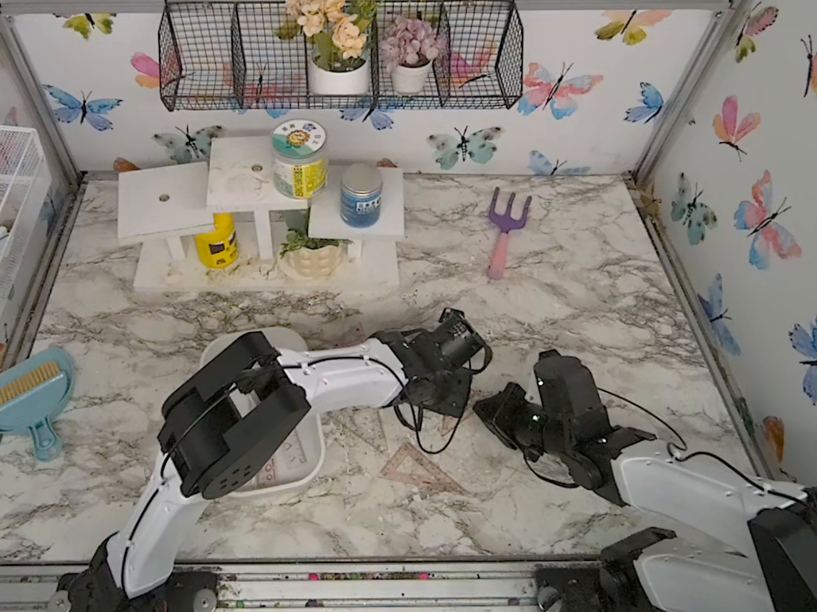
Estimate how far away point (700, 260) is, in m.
1.165
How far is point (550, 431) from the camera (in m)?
0.748
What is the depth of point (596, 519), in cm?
82.4
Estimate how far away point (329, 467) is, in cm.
87.3
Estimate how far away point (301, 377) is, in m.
0.552
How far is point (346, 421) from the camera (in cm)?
91.0
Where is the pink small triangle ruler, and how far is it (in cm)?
(441, 479), 85.6 cm
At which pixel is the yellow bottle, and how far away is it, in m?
(219, 248), 1.014 m
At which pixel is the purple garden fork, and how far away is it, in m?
(507, 222), 1.164 m
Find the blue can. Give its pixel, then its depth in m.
(361, 183), 0.898 m
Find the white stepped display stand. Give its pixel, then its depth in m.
(219, 220), 0.979 m
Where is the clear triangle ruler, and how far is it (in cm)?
(368, 423), 90.8 cm
